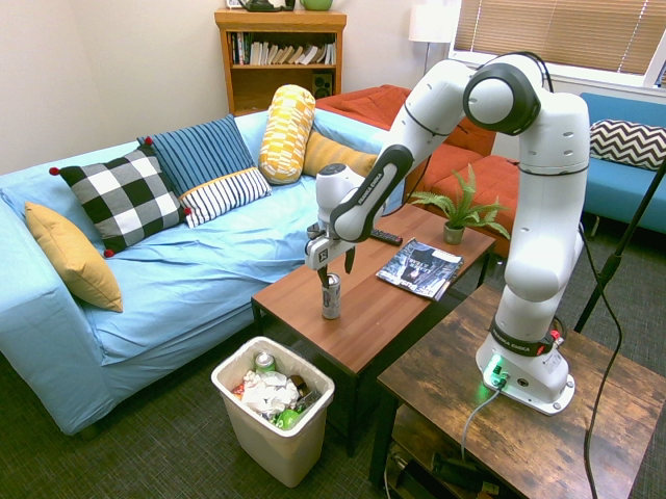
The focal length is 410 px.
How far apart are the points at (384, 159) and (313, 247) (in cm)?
32.1
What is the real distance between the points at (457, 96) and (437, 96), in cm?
3.4
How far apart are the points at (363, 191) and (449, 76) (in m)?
0.27
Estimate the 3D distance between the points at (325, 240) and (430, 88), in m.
0.45
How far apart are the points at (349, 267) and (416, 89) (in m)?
0.56
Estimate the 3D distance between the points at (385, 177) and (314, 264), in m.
0.33
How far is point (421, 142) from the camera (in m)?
0.80
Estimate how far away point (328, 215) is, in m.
1.02
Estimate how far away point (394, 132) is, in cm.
81.1
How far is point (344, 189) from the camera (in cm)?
97.7
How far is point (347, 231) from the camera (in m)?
0.90
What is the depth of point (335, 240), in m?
1.07
